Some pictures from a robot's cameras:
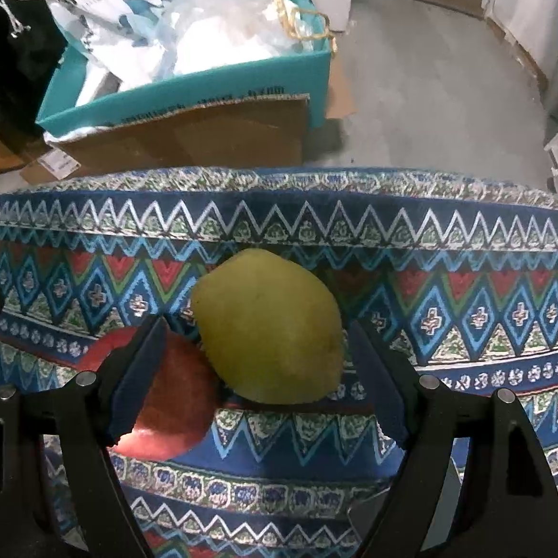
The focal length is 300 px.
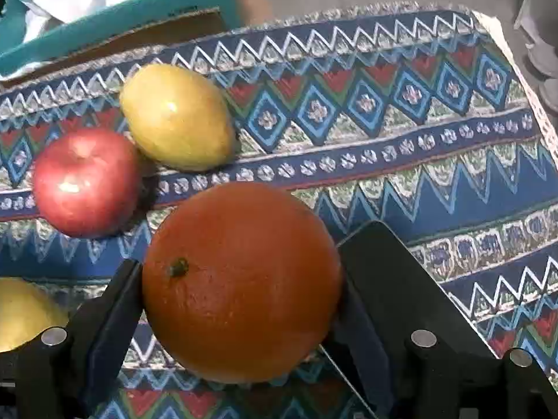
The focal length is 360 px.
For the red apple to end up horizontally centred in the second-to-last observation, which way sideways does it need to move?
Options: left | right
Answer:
right
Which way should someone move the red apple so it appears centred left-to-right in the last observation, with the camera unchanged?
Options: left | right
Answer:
right
